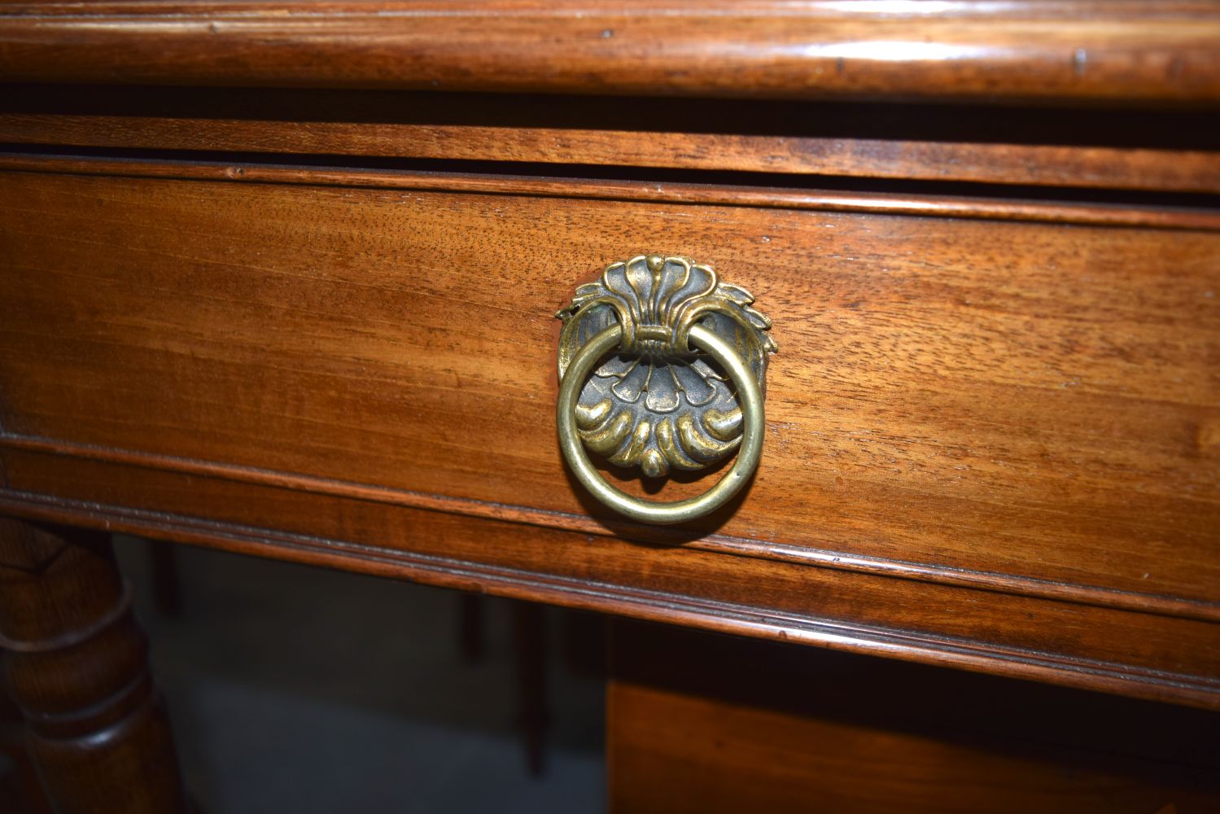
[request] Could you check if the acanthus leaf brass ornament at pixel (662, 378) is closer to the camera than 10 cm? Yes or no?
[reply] no
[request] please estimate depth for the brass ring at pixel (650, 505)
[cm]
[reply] 31.4 cm
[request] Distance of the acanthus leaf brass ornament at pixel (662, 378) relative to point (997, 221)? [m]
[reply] 0.088 m
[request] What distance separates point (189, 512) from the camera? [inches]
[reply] 15.0 in
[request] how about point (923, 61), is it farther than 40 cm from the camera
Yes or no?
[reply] no
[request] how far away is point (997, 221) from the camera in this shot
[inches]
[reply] 11.0 in
